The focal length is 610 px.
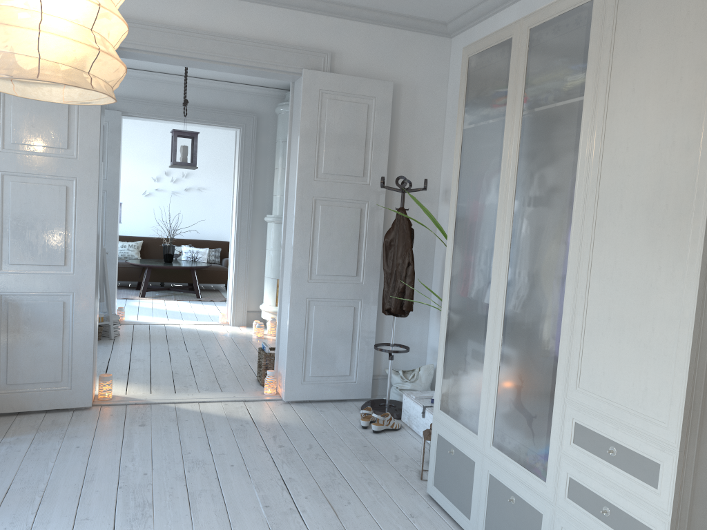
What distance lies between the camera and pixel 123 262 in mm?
9774

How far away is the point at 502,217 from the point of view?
2.50 metres

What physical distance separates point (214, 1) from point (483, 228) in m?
2.69

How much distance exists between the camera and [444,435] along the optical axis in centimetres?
290

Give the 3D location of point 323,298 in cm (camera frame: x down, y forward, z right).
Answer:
(16, 440, -22)

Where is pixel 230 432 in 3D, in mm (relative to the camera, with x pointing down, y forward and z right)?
(956, 3745, -754)

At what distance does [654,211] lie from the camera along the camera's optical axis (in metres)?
1.76

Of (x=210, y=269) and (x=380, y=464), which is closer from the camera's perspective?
(x=380, y=464)

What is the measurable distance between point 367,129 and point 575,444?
2911 millimetres

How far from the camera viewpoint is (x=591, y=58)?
2027 millimetres

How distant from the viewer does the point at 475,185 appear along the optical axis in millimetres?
5407

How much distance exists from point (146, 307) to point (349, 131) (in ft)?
16.4

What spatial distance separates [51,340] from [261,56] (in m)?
2.29

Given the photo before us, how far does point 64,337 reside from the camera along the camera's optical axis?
3867 millimetres

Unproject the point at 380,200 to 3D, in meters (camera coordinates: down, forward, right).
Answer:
(-0.55, 4.45, 0.19)

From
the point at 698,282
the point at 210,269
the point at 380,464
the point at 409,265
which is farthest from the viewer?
the point at 210,269

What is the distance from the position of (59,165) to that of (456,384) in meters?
3.42

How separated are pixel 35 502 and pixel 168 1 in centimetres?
304

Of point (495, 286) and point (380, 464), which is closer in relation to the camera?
point (495, 286)

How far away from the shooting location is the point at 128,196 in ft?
34.5

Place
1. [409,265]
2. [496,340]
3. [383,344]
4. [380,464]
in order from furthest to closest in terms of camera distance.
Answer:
1. [383,344]
2. [409,265]
3. [380,464]
4. [496,340]

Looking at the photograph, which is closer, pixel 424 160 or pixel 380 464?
pixel 380 464

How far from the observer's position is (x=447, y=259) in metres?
2.94
